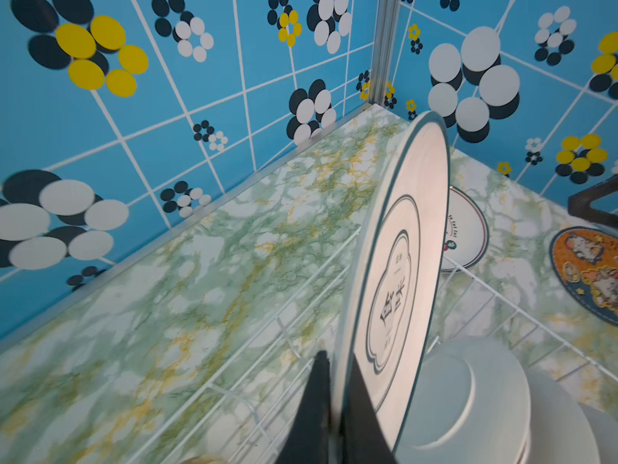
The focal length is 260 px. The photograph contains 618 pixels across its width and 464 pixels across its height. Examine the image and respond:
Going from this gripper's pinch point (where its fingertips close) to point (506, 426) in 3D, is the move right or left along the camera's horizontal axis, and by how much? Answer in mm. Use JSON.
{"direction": "right", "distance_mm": 149}

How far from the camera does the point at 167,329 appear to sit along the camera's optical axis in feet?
1.396

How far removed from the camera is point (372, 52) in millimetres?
643

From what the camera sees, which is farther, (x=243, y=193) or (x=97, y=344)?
(x=243, y=193)

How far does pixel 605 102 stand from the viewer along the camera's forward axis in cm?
38.7

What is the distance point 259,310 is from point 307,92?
17.59 inches

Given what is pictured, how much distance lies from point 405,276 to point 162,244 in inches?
19.00

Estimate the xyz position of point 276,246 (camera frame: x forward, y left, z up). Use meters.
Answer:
(0.486, 0.056, -0.023)

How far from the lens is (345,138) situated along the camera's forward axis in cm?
62.9

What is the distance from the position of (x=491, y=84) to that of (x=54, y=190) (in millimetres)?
785

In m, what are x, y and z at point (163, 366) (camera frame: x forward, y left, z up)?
(0.399, 0.201, -0.175)

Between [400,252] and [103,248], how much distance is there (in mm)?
528

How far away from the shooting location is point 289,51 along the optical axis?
1.612 feet

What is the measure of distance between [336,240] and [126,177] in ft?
1.177

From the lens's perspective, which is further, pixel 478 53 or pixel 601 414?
pixel 478 53

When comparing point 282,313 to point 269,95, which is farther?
point 269,95

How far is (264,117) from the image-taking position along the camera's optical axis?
21.43 inches

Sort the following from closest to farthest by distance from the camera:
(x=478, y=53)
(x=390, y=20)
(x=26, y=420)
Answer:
1. (x=26, y=420)
2. (x=478, y=53)
3. (x=390, y=20)

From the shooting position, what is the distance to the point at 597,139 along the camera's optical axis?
0.421m

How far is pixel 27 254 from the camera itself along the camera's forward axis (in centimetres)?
41.8

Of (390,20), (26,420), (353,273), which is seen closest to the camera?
(353,273)

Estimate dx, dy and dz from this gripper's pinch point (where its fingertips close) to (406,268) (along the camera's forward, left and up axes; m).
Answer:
(0.062, -0.053, 0.024)

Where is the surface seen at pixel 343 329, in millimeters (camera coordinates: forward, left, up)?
(73, -10, -25)

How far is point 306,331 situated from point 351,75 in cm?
58.0

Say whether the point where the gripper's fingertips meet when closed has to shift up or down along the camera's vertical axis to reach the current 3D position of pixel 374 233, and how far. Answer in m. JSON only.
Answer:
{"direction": "up", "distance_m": 0.045}

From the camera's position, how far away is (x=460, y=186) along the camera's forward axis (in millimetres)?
527

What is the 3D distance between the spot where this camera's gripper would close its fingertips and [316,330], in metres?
0.322
